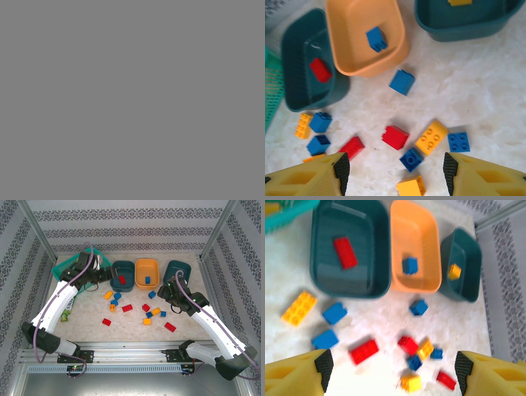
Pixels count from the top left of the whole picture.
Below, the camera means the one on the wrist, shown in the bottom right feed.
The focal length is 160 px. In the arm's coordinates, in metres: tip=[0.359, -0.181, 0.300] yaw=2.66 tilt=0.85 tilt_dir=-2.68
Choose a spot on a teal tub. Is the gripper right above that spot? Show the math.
Teal tub: at (384, 241)
Spot straight below the gripper: (319, 339)
Gap right in the picture ≈ 0.122 m
Gap up in the picture ≈ 0.229 m
Picture right, in the arm's axes = (cos(yaw), sin(yaw)) = (cos(2.66), sin(2.66)) = (-0.886, 0.463)
Picture up, in the arm's axes = (-sin(yaw), cos(yaw)) = (-0.463, -0.886)
Move = gap right · picture right + gap up · picture up = 0.122 · (-0.886, 0.463) + 0.229 · (-0.463, -0.886) = (-0.214, -0.146) m
New position = tip + move = (0.359, -0.181) + (-0.214, -0.146) = (0.145, -0.327) m
Distance to move = √((-0.214)² + (-0.146)²) = 0.259 m
Lined up (within 0.02 m)? 0.259 ≥ 0.02, so no
